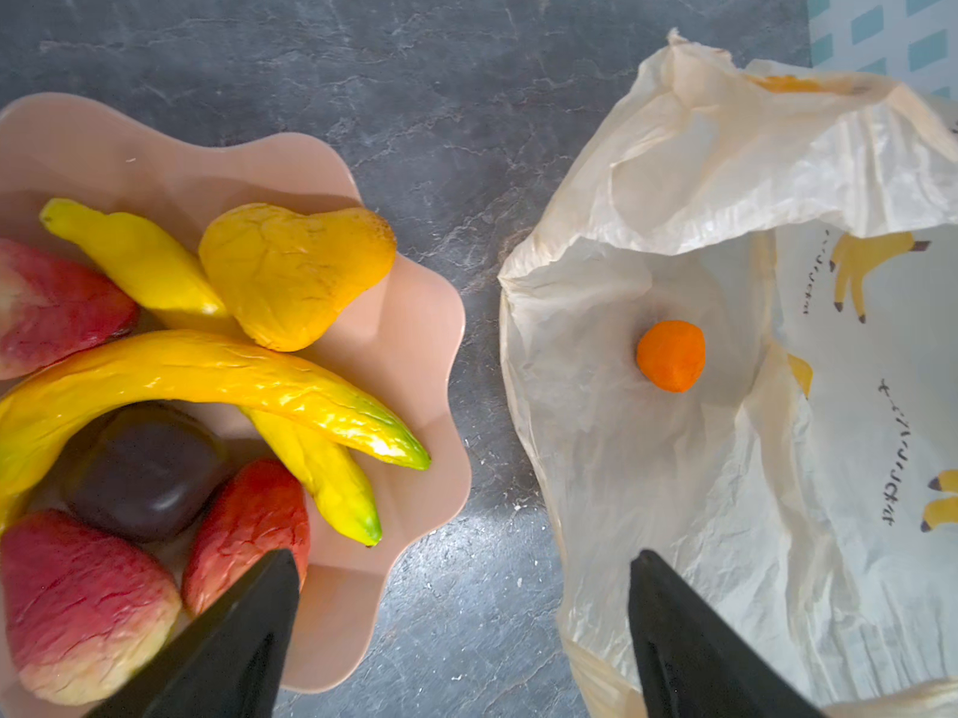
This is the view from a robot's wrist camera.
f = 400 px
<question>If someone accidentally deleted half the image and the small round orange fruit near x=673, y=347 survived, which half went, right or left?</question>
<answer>Left</answer>
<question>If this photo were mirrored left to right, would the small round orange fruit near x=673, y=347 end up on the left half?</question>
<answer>Yes</answer>
